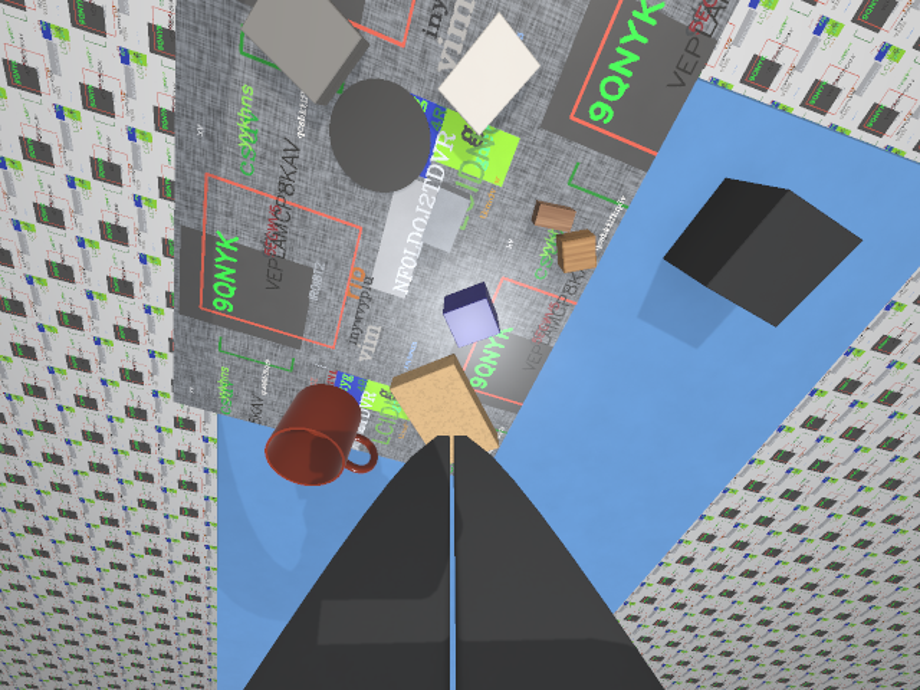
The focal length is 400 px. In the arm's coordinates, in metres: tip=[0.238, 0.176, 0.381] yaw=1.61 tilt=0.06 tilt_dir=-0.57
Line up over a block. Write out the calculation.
Block: at (446, 217)
Where the gripper would land: (460, 222)
Error right in the picture ≈ -0.013 m
Error up in the picture ≈ 0.004 m
Picture right, in the arm's axes = (cos(yaw), sin(yaw)) = (cos(1.61), sin(1.61)) = (-0.039, 0.999)
Picture up, in the arm's axes = (-sin(yaw), cos(yaw)) = (-0.999, -0.039)
Move = error right × picture right + error up × picture up = -0.013 × (-0.039, 0.999) + 0.004 × (-0.999, -0.039) = (-0.003, -0.013) m
New position = tip + move = (0.238, 0.176) + (-0.003, -0.013) = (0.235, 0.163) m
Length of the move = √((-0.003)² + (-0.013)²) = 0.013 m
Lined up before moving (within 0.02 m)? 0.013 < 0.02, so yes
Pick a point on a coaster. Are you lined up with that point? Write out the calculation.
Coaster: at (380, 135)
Where the gripper would land: (460, 222)
Error right in the picture ≈ -0.074 m
Error up in the picture ≈ 0.068 m
Picture right, in the arm's axes = (cos(yaw), sin(yaw)) = (cos(1.61), sin(1.61)) = (-0.039, 0.999)
Picture up, in the arm's axes = (-sin(yaw), cos(yaw)) = (-0.999, -0.039)
Move = error right × picture right + error up × picture up = -0.074 × (-0.039, 0.999) + 0.068 × (-0.999, -0.039) = (-0.065, -0.077) m
New position = tip + move = (0.238, 0.176) + (-0.065, -0.077) = (0.173, 0.099) m
Length of the move = √((-0.065)² + (-0.077)²) = 0.101 m
Lined up (within 0.02 m)? 0.101 ≥ 0.02, so no
